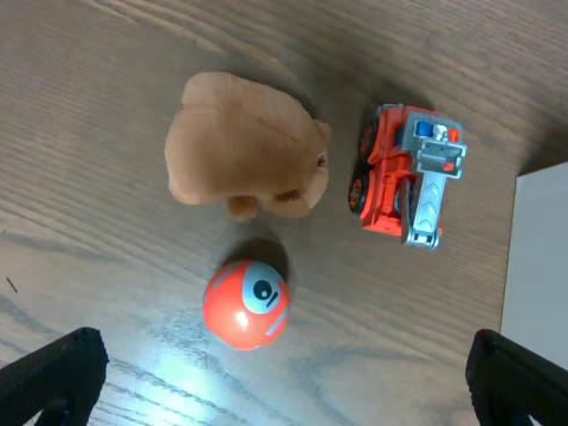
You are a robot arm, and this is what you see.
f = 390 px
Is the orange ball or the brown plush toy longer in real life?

brown plush toy

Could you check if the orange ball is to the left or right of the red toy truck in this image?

left

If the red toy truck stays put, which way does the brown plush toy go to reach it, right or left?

right

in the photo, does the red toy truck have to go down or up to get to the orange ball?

down

